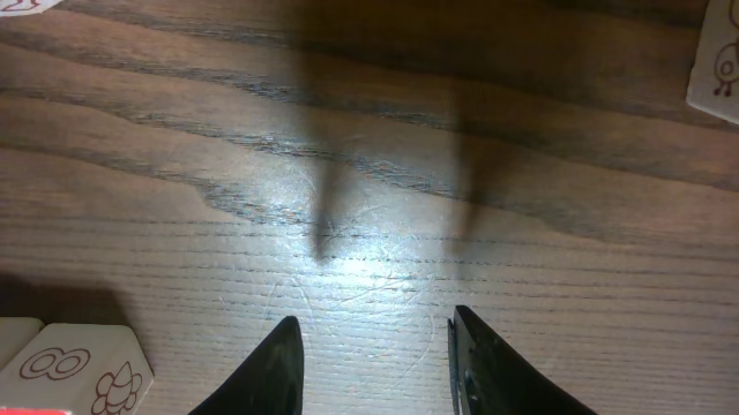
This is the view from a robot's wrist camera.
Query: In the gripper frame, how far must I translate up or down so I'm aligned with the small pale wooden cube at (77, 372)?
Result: Down 2.5 centimetres.
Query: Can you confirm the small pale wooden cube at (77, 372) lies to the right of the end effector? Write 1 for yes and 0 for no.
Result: 0
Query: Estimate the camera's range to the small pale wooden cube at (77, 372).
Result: About 11.6 centimetres.
